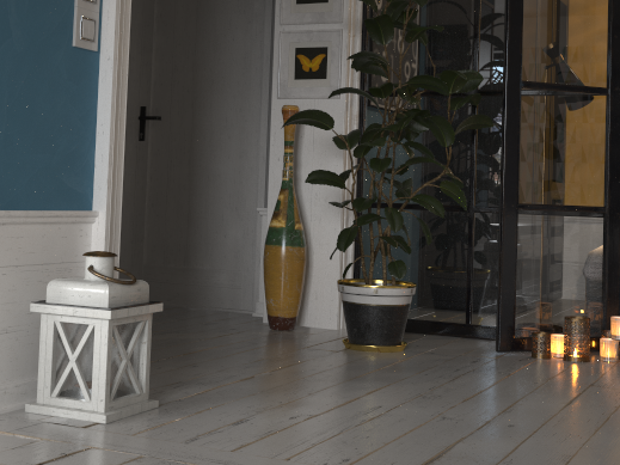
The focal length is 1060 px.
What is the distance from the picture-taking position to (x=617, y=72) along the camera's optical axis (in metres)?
4.94

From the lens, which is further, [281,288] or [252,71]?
[252,71]

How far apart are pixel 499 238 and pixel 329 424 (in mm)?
1848

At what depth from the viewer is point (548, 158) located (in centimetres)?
484

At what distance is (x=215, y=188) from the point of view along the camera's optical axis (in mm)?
6138

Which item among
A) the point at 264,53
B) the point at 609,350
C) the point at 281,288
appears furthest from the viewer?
the point at 264,53

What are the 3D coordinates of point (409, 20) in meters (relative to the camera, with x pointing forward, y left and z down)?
(4.88, -0.46, -0.99)

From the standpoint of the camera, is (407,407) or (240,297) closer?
(407,407)

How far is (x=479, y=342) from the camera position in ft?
17.0

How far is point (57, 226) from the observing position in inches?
133

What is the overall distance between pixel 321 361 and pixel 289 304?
90 centimetres

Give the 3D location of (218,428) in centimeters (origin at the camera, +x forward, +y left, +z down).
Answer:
(308, 26, 56)

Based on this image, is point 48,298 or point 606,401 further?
point 606,401

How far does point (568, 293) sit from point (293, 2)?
2.04 meters

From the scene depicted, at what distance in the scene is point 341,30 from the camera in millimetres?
5375

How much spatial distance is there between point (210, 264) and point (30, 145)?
2985 mm

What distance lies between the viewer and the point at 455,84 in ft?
15.9

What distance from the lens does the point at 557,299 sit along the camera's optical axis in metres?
4.88

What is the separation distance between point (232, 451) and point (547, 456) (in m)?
0.85

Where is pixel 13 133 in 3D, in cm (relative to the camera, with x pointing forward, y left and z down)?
(315, 89, -30)

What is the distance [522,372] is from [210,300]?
2.33 meters

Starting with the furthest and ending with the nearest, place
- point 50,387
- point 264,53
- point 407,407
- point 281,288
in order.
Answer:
point 264,53
point 281,288
point 407,407
point 50,387

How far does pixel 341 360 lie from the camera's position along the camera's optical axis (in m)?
4.43
